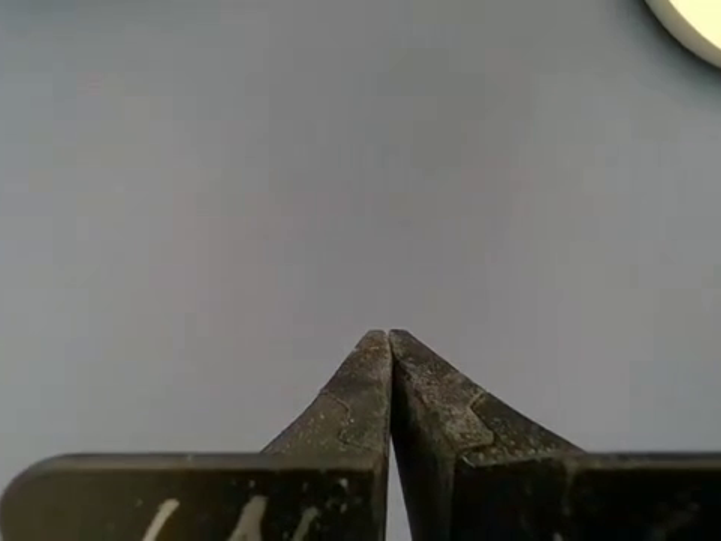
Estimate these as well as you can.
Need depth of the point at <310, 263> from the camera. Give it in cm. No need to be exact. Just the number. 25
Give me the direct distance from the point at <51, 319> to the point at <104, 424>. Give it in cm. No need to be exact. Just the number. 5
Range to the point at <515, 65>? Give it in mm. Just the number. 333
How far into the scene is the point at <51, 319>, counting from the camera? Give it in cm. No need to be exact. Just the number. 21
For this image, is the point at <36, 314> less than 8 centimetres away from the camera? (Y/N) N
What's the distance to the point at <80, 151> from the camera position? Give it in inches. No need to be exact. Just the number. 9
